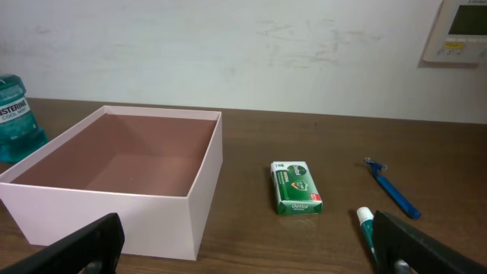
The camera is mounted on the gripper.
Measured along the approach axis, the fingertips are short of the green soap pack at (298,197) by 18 centimetres.
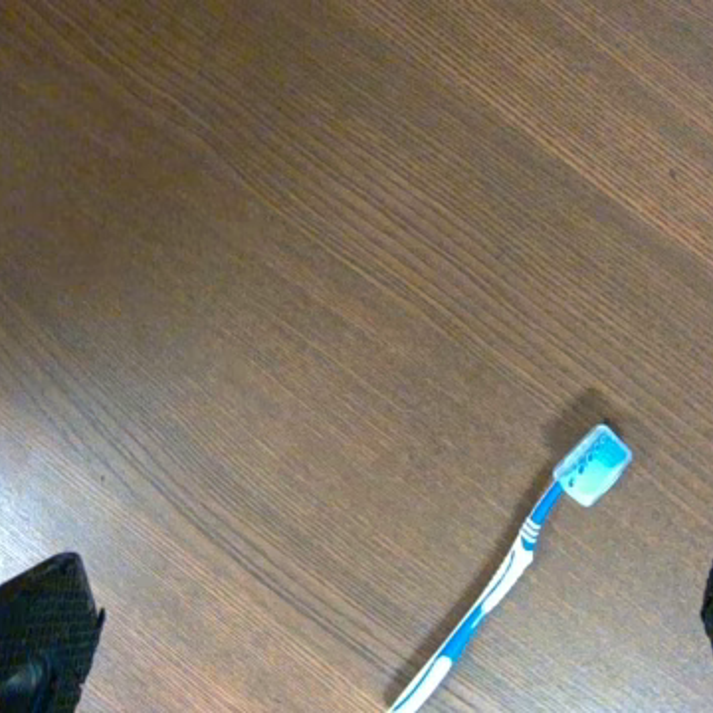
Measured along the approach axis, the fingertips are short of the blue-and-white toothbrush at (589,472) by 19 centimetres.
